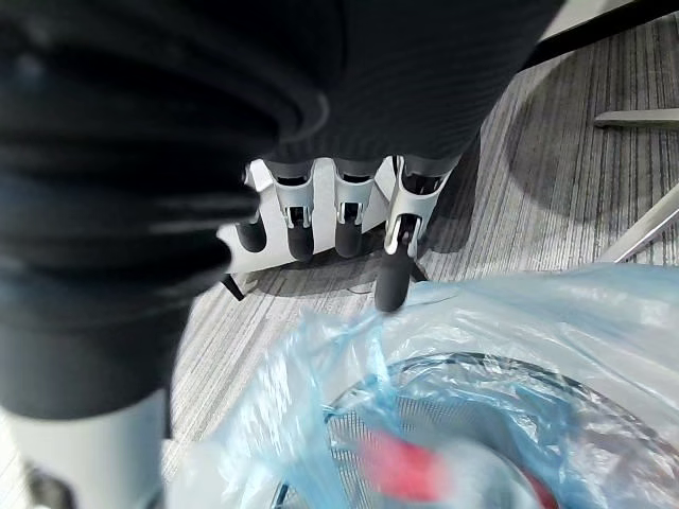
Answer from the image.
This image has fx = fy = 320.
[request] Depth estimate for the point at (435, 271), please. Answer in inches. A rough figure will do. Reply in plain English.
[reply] The point at (435, 271) appears at a camera distance of 22 in.
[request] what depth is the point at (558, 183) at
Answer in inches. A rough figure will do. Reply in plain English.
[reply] From the lens, the point at (558, 183) is about 20 in away.
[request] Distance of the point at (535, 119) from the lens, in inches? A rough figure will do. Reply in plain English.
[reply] Along the camera's viewing axis, the point at (535, 119) is 24 in out.
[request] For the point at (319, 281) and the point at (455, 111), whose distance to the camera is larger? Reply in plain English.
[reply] In this photo, of the point at (319, 281) and the point at (455, 111), the more distant one is the point at (319, 281).
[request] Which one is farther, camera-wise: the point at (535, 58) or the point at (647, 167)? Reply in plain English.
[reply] Ranking the point at (535, 58) and the point at (647, 167) by depth, the farther comes out as the point at (535, 58).
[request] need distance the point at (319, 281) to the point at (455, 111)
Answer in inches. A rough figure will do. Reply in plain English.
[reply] The distance of the point at (319, 281) from the point at (455, 111) is about 27 in.
